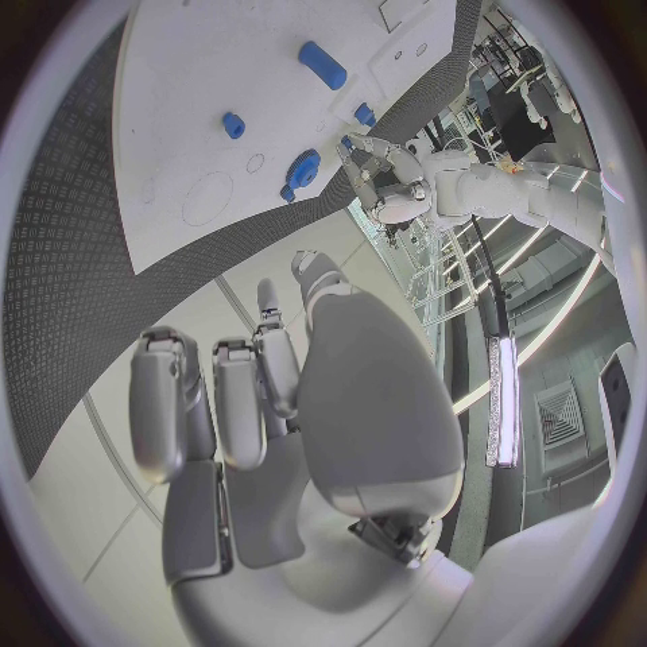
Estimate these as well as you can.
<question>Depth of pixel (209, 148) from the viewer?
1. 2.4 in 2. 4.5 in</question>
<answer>2.</answer>
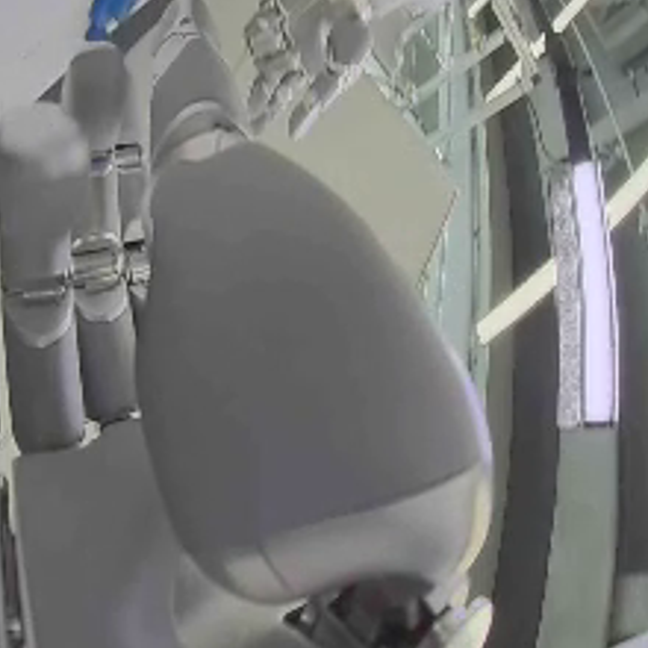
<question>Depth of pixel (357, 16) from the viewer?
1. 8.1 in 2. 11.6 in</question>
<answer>2.</answer>
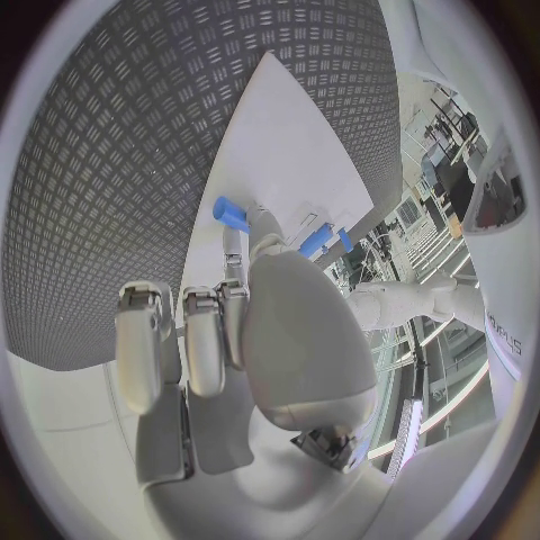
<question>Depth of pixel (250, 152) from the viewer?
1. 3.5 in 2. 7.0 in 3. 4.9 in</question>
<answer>1.</answer>
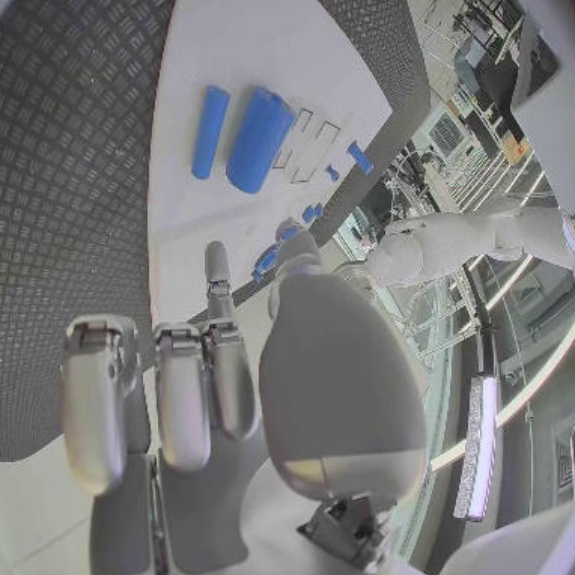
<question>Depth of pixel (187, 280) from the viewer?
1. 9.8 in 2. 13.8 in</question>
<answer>1.</answer>
